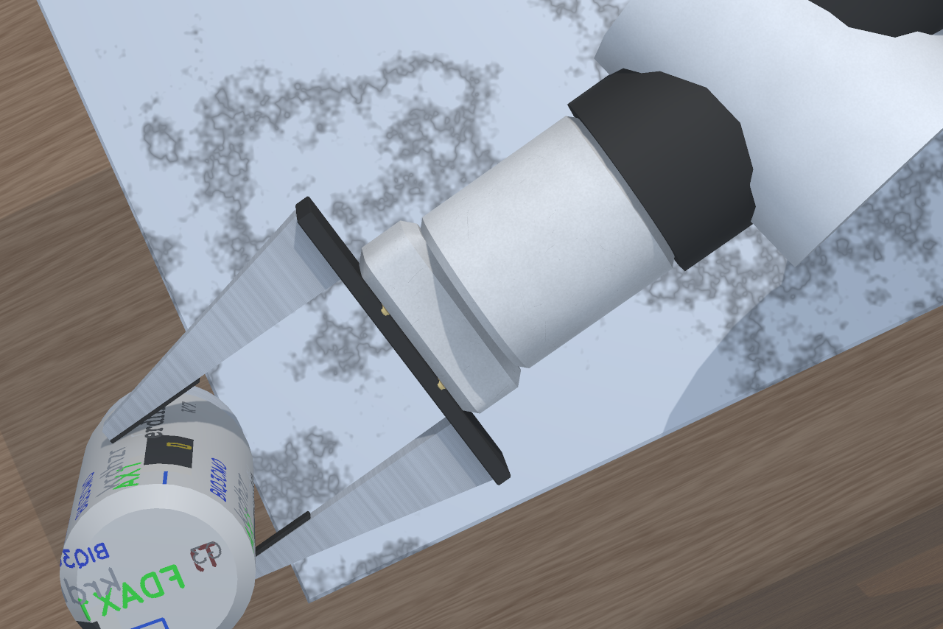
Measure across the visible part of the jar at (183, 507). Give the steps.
True span: about 6.1 cm
Edge pixels: (72, 507), (253, 507)
Apparent span = 253 - 72 = 181 px
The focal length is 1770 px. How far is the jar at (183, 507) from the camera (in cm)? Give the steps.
Distance from the camera = focal length * true span / apparent span = 1770 * 6.1 / 181 = 59.7 cm
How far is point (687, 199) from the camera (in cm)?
58.6
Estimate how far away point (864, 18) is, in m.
0.57
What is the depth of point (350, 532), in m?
0.64
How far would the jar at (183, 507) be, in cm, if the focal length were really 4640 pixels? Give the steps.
Distance from the camera = focal length * true span / apparent span = 4640 * 6.1 / 181 = 156.4 cm
